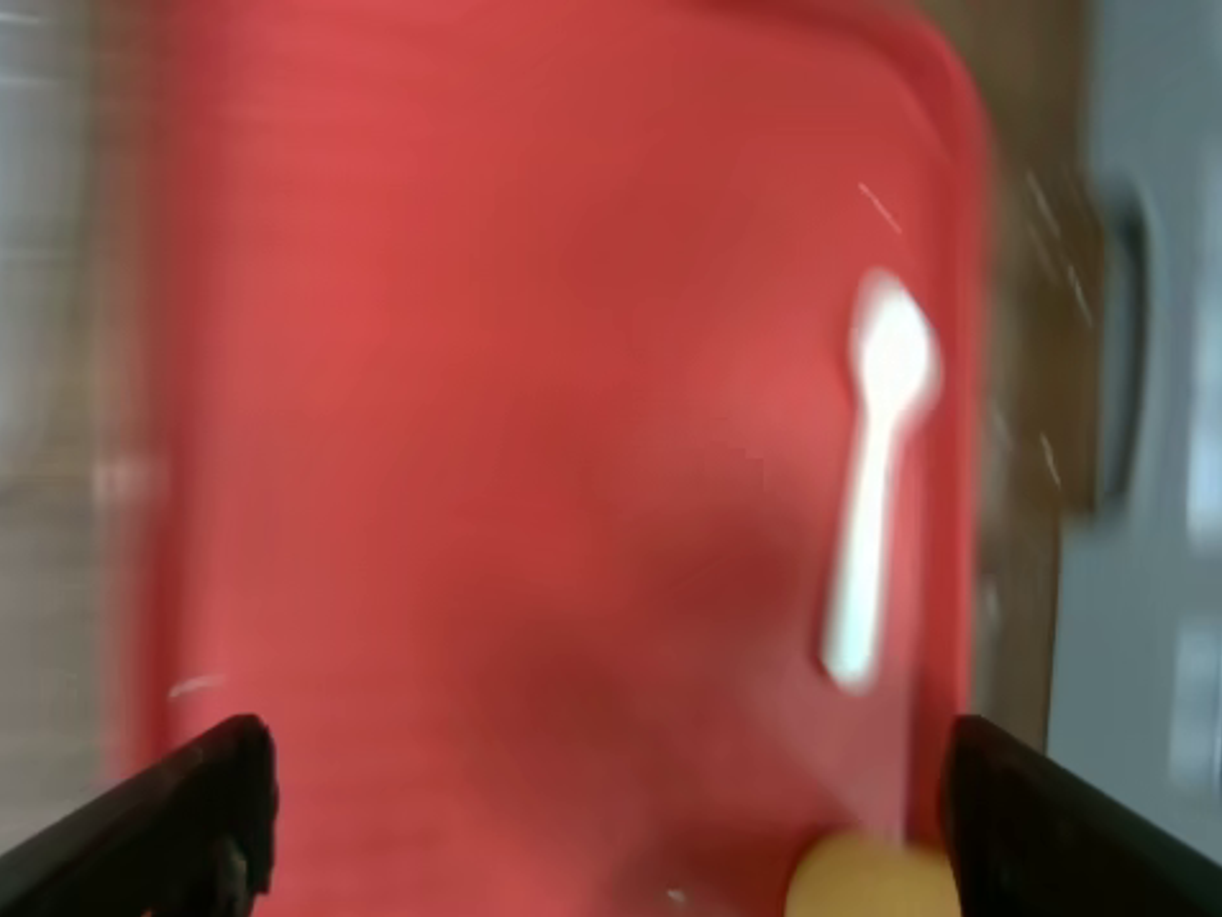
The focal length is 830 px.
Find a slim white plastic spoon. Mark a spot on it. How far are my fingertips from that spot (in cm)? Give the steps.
Where the fingertips would meet: pixel (605, 757), depth ≈ 9.5 cm
Slim white plastic spoon: pixel (895, 359), depth ≈ 33.0 cm
Forward = object depth - fingertip depth = 33.0 - 9.5 = 23.5 cm
Right of the fingertips ≈ 11.3 cm
Down from the fingertips ≈ -7.5 cm
Total distance = √(forward² + right² + down²) = √(23.5² + 11.3² + (-7.5)²) = 27.1 cm
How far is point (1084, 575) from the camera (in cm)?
36.9
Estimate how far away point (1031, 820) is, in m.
0.07
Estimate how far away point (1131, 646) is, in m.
0.35
